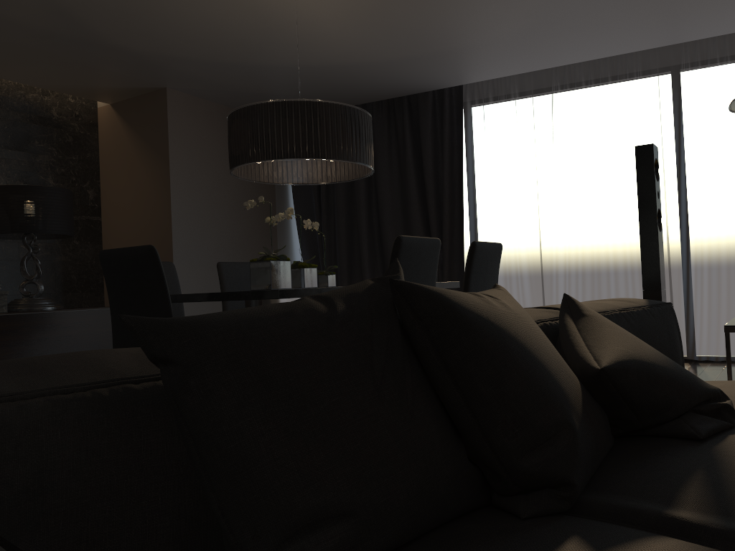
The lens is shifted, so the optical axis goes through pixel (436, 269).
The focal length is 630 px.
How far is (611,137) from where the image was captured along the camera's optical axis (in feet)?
18.0

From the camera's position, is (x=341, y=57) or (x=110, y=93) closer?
(x=341, y=57)

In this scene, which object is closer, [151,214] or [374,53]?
[374,53]

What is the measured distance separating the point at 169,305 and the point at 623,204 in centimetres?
405

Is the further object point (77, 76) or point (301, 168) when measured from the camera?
point (77, 76)

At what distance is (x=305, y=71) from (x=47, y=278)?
110 inches

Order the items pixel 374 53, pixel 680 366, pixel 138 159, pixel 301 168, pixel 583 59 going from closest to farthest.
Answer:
pixel 680 366, pixel 301 168, pixel 374 53, pixel 583 59, pixel 138 159

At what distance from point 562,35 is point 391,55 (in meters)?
1.28

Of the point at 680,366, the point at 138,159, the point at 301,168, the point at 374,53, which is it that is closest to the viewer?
the point at 680,366

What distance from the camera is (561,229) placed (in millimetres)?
5684

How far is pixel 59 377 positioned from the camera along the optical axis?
74cm

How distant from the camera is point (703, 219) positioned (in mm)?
5196

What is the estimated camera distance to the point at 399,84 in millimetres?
5498

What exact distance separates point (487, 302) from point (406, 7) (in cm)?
338

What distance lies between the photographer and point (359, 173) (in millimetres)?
3700

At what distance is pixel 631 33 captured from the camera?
4.58 meters

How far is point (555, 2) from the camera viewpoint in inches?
158

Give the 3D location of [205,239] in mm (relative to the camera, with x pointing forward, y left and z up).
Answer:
(5592, 2048, 259)

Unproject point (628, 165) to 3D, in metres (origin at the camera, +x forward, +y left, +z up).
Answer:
(5.45, -1.65, 0.90)

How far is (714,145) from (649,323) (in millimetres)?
3770

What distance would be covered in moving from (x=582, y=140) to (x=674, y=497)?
16.4 feet

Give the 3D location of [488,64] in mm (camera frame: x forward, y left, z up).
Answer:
(5110, -419, 1654)

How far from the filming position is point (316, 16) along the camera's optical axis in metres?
4.05
